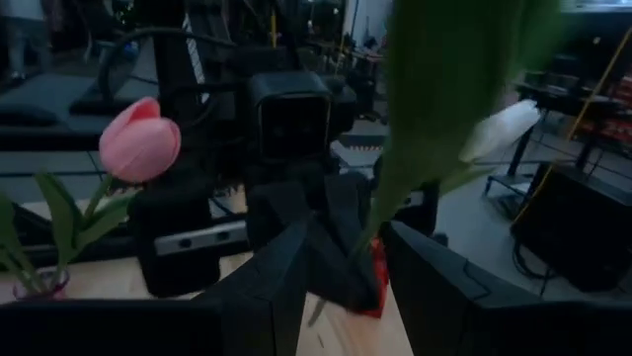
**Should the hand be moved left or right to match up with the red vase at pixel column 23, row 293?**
Easy: left.

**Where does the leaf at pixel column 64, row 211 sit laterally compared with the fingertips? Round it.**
Roughly 18 cm left.

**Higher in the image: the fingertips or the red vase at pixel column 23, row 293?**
In the image, the fingertips appear higher than the red vase at pixel column 23, row 293.

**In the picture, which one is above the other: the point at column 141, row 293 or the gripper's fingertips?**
The gripper's fingertips appear above the point at column 141, row 293 in the picture.

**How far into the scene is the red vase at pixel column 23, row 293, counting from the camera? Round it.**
The red vase at pixel column 23, row 293 sits about 25 cm away.

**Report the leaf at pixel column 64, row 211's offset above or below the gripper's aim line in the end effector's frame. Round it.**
For the arm to point straight at the leaf at pixel column 64, row 211, its up/down shift in the tool frame is 4 cm down.

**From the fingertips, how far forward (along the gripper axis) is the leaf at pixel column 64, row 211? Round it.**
About 9 cm, forward only.

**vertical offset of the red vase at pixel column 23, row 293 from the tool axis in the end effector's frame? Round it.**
You need 11 cm down.

